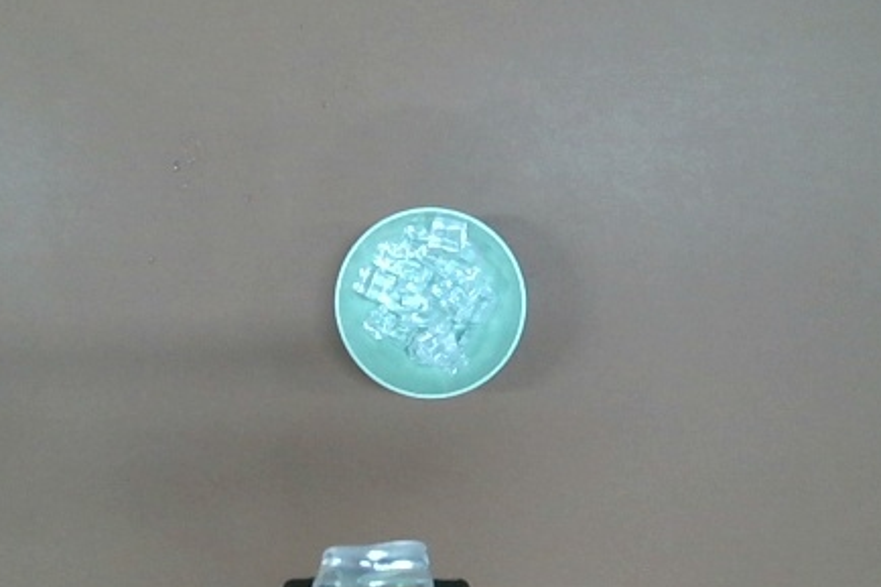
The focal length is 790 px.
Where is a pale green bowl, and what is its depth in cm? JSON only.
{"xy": [348, 336], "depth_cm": 56.3}
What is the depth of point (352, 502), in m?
0.63
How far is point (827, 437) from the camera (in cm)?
59.4
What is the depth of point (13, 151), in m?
0.61
